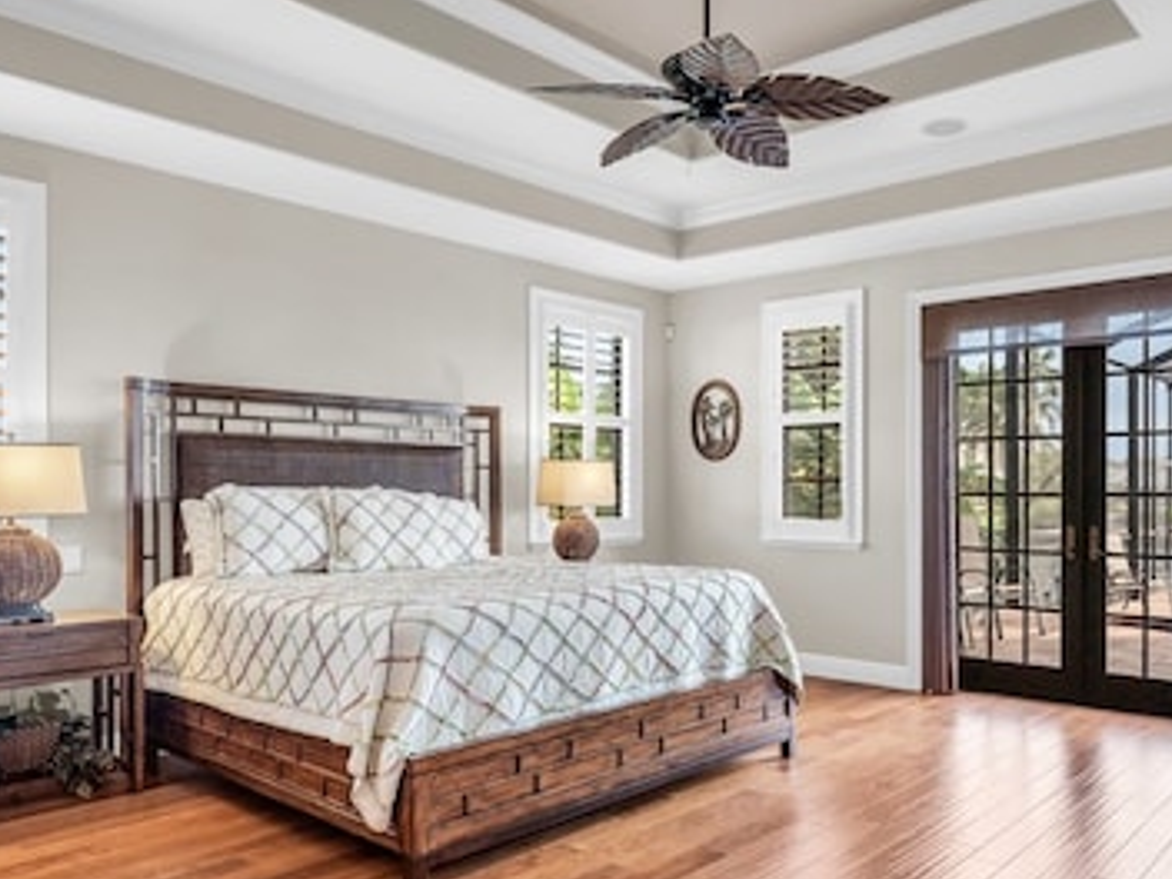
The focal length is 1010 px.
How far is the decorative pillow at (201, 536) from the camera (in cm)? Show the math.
Edges: (199, 499), (205, 577)
Real size ≈ 33.8 cm
Apparent size = √((205 - 199)² + (577 - 499)²) = 78 px
Distance from the camera = focal length × real size / apparent size = 1010 × 33.8 / 78 = 437.7 cm
